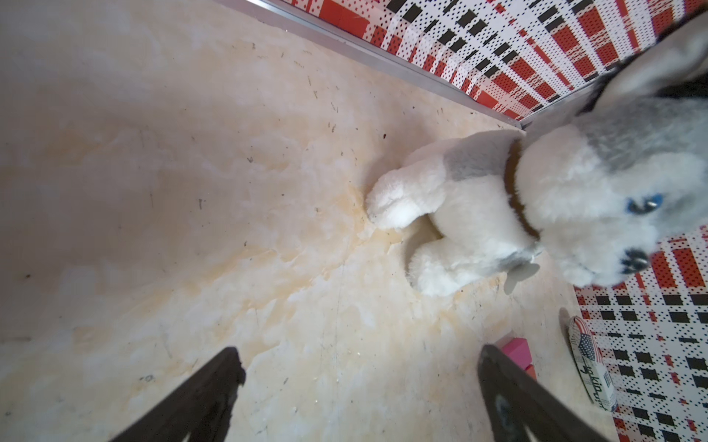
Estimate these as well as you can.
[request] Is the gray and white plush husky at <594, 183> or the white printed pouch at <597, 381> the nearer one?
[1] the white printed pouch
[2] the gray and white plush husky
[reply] 2
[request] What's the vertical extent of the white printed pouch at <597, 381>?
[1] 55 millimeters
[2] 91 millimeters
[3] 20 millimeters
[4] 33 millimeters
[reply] 4
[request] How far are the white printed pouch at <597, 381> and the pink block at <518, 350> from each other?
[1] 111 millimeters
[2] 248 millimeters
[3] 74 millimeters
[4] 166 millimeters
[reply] 2
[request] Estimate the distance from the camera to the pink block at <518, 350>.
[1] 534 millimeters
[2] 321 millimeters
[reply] 2
